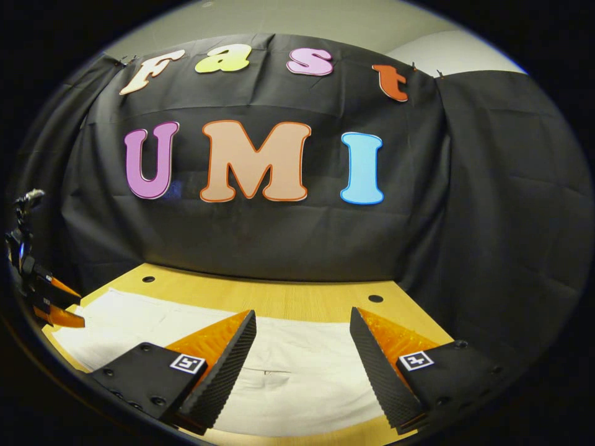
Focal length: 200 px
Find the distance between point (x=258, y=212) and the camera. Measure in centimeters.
52.6
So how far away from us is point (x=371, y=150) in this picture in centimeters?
51.2
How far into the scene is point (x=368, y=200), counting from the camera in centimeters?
53.7
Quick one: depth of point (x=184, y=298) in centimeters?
44.8
